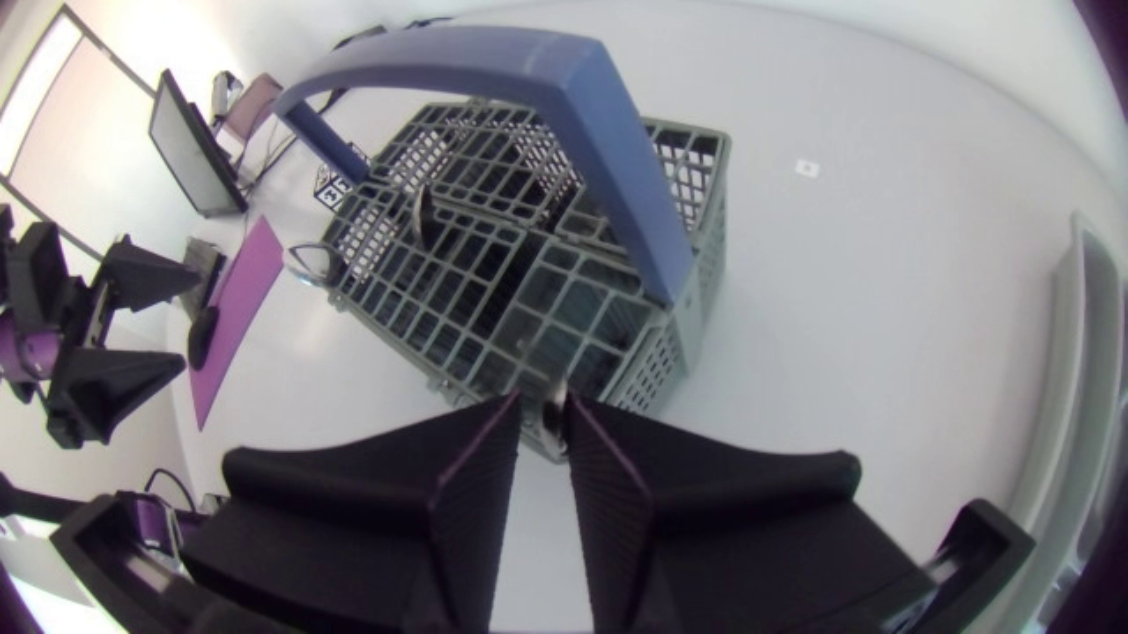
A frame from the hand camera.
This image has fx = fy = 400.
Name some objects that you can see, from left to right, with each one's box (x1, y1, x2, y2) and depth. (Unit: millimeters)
1. purple desk mat: [190, 218, 284, 430], 541 mm
2. brown chair: [222, 74, 282, 144], 1441 mm

